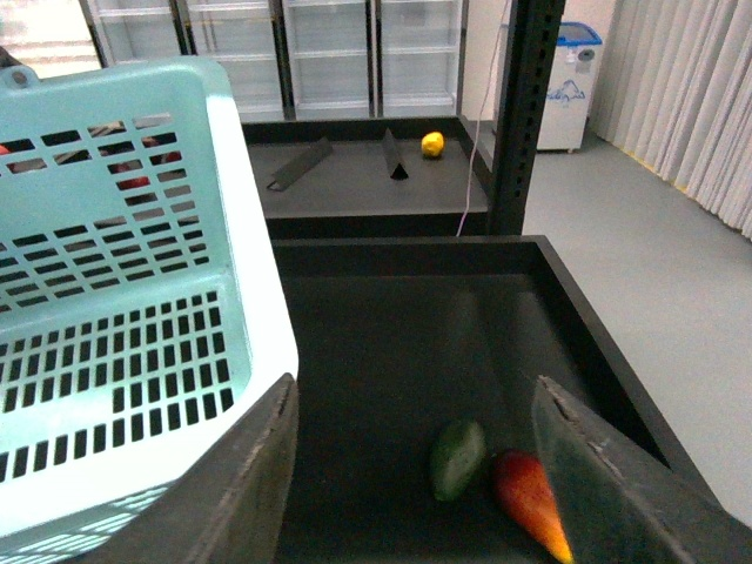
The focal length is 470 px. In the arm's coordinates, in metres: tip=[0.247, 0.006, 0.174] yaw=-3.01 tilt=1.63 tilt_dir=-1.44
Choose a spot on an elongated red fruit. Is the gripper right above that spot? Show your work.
Elongated red fruit: at (523, 492)
Spot straight below the gripper: below the image
Gap right in the image ~ 0.126 m
Gap up in the image ~ 0.238 m
Image right, in the arm's axes = (cos(yaw), sin(yaw)) = (cos(-3.01), sin(-3.01)) = (-0.991, -0.131)
Image up, in the arm's axes = (-sin(yaw), cos(yaw)) = (0.131, -0.991)
Move = gap right * image right + gap up * image up = 0.126 * (-0.991, -0.131) + 0.238 * (0.131, -0.991) = (-0.094, -0.252) m
Target = tip + move = (0.247, 0.006) + (-0.094, -0.252) = (0.153, -0.246) m
Length of the move = sqrt((-0.094)**2 + (-0.252)**2) = 0.269 m
Lined up (within 0.02 m)? 0.269 >= 0.02, so no
